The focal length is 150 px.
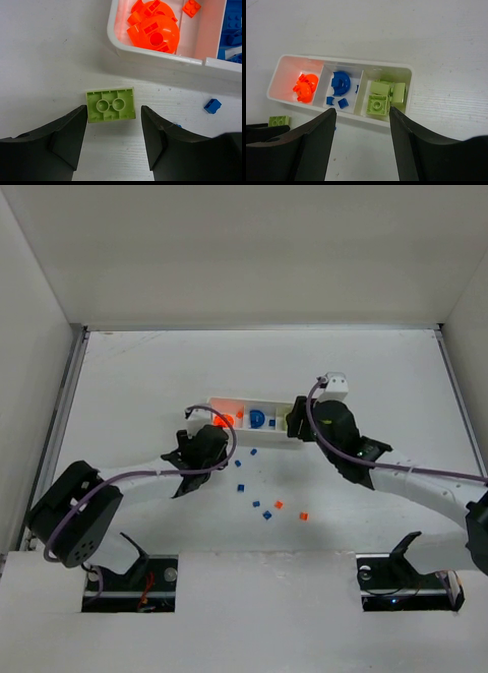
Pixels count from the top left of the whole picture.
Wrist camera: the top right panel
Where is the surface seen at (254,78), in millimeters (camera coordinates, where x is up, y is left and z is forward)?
(34, 306, 410)

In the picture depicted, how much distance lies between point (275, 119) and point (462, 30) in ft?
1.379

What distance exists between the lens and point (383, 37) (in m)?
0.327

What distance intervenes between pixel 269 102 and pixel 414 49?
1.180ft

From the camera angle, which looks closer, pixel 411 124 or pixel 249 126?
pixel 411 124

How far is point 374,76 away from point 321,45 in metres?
0.171

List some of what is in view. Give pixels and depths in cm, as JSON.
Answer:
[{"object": "white tray", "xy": [359, 63], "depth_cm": 25.6}]

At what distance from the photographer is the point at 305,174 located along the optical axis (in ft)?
0.254

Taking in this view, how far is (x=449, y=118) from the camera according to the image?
0.251 meters

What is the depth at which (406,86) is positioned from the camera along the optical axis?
0.807 feet

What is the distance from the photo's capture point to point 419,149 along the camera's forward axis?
0.206ft

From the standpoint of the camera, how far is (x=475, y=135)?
234mm

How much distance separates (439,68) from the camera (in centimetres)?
27.6

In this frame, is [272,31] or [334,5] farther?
[272,31]

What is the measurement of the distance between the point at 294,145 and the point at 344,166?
0.799 feet

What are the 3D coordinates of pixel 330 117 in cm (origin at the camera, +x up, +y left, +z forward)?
(-2.3, 3.1, 12.8)

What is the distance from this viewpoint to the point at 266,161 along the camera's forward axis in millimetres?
51

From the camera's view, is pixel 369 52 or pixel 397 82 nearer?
pixel 397 82
